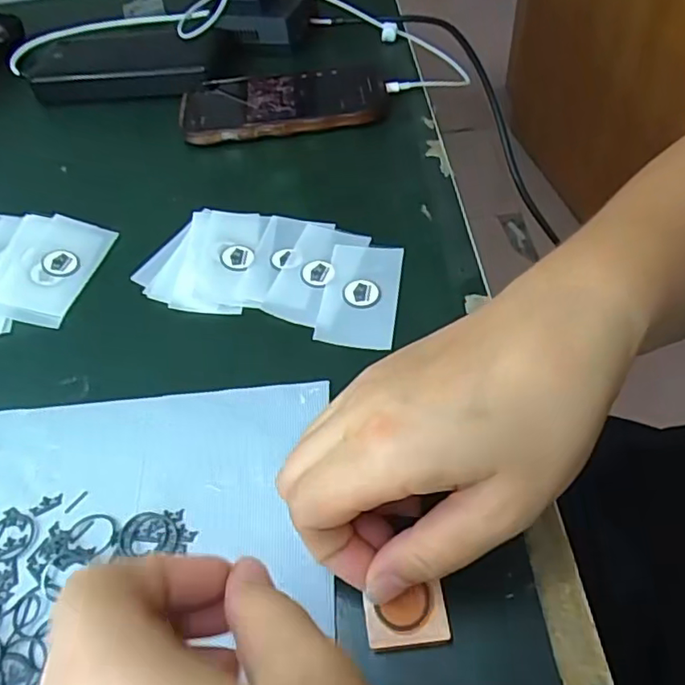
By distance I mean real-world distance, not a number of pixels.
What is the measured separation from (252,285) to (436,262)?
105 millimetres

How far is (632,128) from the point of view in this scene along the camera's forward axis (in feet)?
3.514

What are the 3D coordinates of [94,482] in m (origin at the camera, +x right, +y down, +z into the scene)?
(-0.111, 0.063, 0.265)

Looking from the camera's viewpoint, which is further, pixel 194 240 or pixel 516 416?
pixel 194 240

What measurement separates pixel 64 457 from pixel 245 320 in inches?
4.36

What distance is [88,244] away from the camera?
0.366 metres

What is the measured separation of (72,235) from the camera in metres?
0.370

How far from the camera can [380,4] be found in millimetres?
692

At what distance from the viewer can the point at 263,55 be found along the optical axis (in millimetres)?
513

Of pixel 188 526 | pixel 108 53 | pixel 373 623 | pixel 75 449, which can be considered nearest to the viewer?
pixel 373 623

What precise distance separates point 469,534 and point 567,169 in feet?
3.880

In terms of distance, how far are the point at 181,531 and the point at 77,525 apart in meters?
0.046

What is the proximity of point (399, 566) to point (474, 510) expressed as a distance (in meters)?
0.035

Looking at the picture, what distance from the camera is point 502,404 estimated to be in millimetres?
181

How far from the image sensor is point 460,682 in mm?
213

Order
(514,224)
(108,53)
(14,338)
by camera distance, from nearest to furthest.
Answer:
(14,338) → (108,53) → (514,224)

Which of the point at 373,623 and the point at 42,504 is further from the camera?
the point at 42,504

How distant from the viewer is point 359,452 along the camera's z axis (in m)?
0.187

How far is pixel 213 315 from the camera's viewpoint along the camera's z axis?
325 millimetres

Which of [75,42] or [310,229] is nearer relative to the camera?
[310,229]

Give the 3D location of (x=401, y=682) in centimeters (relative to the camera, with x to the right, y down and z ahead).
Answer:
(2.2, 12.4, 21.5)

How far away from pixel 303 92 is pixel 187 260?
18.2 cm

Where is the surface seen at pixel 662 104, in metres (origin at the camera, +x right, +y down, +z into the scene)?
(0.558, -0.415, 1.029)
